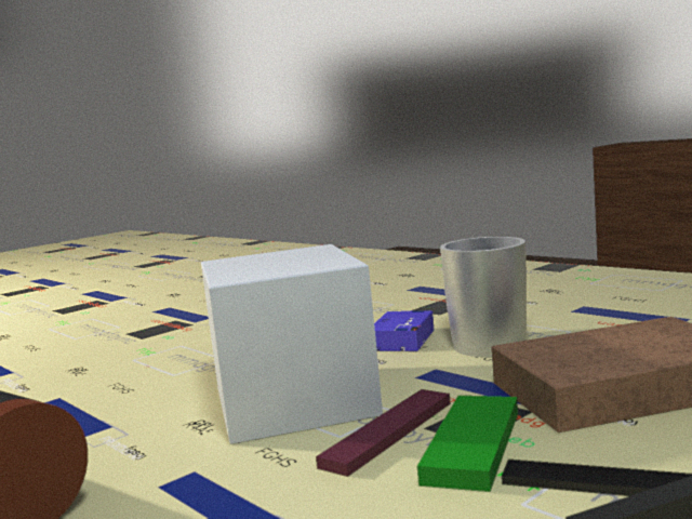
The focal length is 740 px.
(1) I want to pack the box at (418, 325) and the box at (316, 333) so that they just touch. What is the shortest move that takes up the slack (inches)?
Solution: 1.7
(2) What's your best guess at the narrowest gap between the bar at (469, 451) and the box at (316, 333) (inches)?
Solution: 1.7
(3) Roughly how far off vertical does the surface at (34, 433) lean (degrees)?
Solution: 0
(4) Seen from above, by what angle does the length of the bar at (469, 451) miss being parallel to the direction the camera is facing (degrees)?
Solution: 22
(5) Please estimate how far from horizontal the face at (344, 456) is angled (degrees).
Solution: 0
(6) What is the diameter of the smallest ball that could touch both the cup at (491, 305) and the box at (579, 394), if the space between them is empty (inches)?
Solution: 1.9
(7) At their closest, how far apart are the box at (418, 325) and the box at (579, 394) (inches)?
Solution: 3.7
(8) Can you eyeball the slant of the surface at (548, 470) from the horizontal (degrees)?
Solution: 0
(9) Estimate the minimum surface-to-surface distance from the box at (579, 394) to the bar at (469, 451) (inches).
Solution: 0.3
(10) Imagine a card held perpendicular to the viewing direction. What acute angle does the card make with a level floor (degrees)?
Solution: 80
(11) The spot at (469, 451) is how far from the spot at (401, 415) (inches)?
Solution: 2.7
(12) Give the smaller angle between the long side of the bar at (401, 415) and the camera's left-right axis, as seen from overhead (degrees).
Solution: 53
